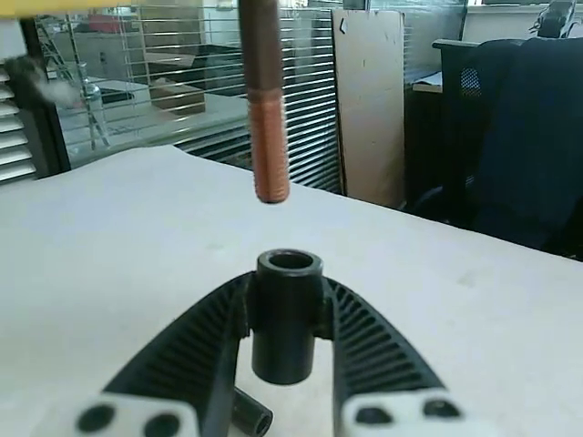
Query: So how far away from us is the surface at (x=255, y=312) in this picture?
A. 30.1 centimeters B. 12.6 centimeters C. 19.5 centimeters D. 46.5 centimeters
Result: B
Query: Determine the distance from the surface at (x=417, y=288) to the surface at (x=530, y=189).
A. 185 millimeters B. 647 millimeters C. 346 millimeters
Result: C
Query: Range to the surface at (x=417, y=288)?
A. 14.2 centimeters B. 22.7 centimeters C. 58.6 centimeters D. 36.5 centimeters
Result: D
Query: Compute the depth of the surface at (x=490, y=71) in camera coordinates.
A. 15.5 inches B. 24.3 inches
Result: B
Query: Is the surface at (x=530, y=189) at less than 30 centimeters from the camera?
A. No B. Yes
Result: A
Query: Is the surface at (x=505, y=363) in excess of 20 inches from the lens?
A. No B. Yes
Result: A
